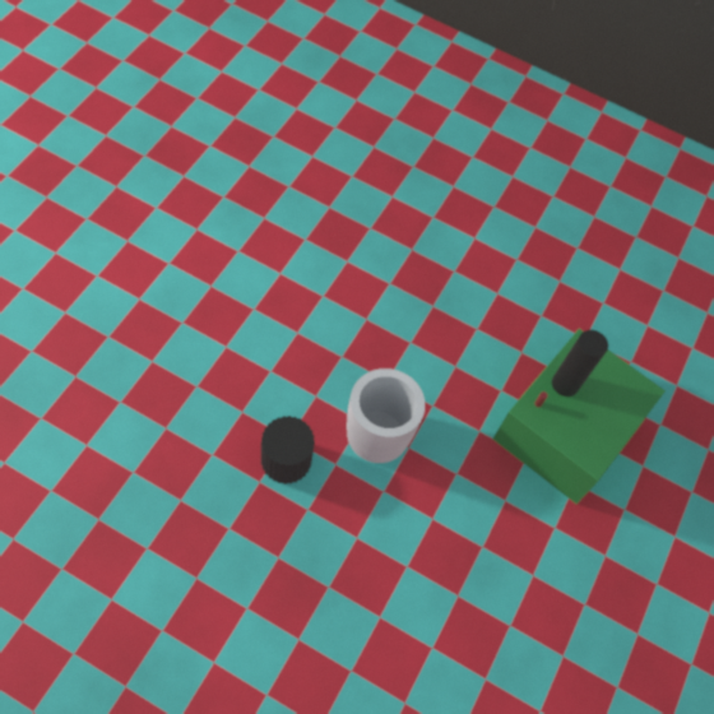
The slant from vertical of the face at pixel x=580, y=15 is 0°.
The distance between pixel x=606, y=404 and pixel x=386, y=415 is 12.9 cm.
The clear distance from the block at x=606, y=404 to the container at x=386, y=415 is 4.9 cm.
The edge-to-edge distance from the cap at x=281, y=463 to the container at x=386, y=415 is 2.2 cm.
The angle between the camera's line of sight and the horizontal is 61°.
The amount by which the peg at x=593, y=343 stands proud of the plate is 5.0 cm.
